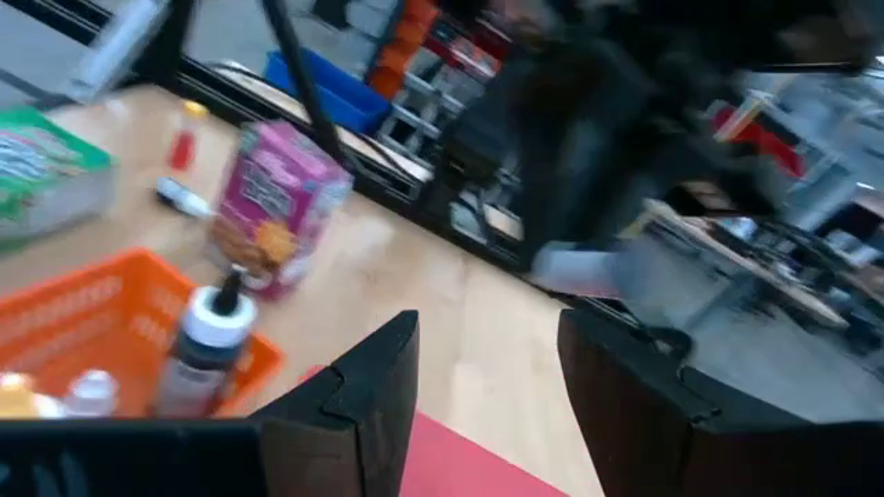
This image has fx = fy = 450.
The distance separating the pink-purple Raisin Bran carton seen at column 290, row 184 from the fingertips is 23.5 cm.
